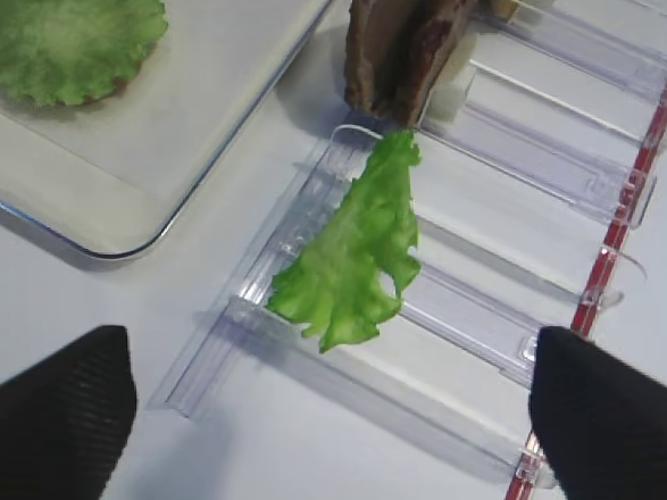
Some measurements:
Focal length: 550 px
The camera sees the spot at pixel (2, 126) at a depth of 0.33 metres.
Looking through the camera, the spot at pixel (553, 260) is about 0.32 metres away.
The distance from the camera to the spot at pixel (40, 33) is 0.33 metres.
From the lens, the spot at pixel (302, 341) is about 0.30 metres away.
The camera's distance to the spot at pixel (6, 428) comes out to 0.08 metres.
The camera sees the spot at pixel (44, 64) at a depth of 0.33 metres.
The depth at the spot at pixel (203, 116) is 0.34 metres.
